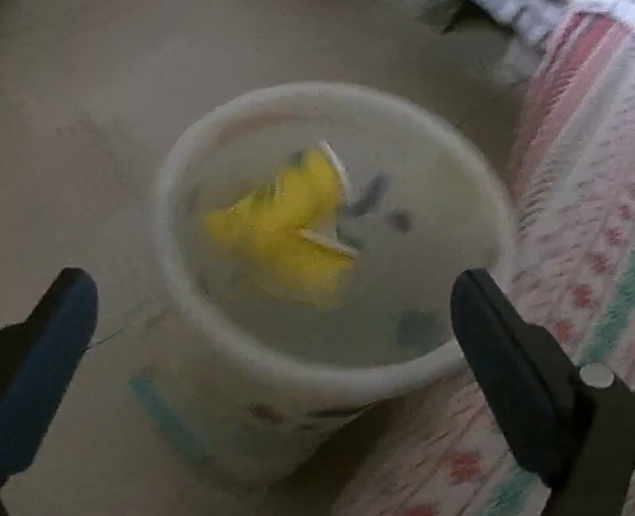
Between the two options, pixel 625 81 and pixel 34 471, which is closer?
pixel 625 81

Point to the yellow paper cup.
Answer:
(282,227)

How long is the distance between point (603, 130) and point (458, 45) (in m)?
0.660

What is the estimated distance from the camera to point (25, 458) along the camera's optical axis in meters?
0.071

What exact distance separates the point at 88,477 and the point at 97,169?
376 mm

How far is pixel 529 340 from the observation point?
0.088m

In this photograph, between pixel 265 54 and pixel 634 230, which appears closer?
pixel 634 230

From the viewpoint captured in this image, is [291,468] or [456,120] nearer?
[291,468]

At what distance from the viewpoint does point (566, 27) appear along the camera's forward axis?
1.334 feet

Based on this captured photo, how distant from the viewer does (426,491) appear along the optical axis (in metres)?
0.174

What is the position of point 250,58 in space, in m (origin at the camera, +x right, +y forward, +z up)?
(-0.106, 0.744, 0.319)

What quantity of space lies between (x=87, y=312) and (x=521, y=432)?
3.59 inches

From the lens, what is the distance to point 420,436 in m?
0.201

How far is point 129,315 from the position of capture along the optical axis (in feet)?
1.624

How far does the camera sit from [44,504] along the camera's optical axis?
375 mm

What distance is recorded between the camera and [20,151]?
562 mm

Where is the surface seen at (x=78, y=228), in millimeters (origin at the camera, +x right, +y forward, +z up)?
(-277, 531, 25)

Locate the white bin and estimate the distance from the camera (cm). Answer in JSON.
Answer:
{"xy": [332, 371], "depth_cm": 19.5}

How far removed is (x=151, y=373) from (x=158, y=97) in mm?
452
